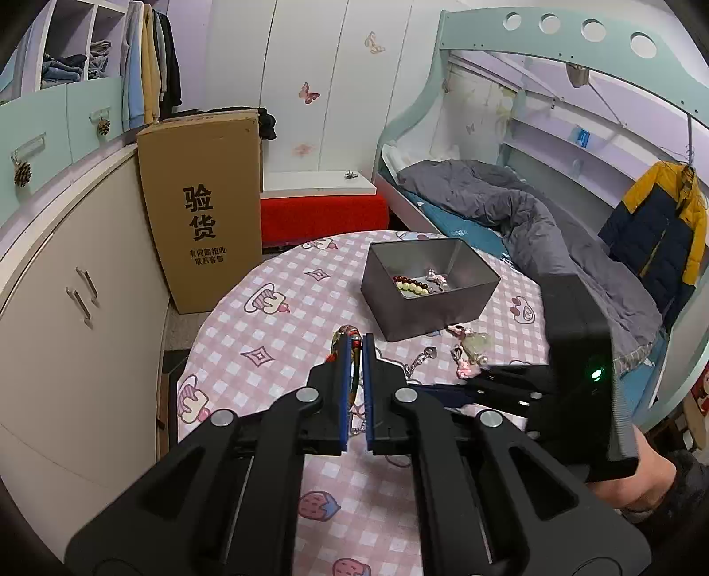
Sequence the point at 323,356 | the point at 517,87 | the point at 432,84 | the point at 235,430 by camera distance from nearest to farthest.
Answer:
the point at 235,430
the point at 323,356
the point at 432,84
the point at 517,87

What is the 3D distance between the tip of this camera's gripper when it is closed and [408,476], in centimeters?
14.7

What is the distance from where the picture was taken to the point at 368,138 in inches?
62.17

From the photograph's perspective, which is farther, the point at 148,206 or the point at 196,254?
the point at 196,254

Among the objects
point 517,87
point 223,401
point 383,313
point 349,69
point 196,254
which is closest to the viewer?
point 223,401

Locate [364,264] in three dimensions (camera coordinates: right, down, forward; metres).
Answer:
(0.011, -0.013, 0.393)

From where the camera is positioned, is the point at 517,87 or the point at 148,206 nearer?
the point at 148,206

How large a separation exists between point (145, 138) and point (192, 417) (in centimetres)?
87.1

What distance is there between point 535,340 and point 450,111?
1.82m

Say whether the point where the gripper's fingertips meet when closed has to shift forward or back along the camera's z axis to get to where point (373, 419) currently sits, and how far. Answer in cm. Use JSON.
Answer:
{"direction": "back", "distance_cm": 5.8}

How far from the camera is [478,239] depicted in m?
1.13

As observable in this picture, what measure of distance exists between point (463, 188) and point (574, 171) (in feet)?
3.01

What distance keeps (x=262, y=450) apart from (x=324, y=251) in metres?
0.36

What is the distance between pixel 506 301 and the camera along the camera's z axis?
1.228ft

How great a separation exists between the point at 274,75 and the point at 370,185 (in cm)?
84.6

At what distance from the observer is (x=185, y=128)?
0.64 m

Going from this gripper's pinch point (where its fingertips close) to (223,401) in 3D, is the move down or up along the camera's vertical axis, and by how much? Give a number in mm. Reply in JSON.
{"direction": "down", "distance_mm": 79}

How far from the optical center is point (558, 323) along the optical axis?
79mm

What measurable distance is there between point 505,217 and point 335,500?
4.378 ft

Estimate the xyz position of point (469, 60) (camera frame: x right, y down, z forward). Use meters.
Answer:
(0.761, -1.450, 1.313)

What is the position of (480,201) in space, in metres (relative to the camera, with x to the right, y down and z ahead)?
(0.613, -0.358, 1.227)

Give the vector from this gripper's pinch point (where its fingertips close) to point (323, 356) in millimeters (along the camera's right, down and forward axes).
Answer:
(-33, 48, 134)

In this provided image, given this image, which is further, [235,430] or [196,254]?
[196,254]

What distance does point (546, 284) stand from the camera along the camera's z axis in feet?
0.37

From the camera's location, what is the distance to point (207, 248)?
3.098ft

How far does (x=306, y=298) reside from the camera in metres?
0.32

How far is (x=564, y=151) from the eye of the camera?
136.8 cm
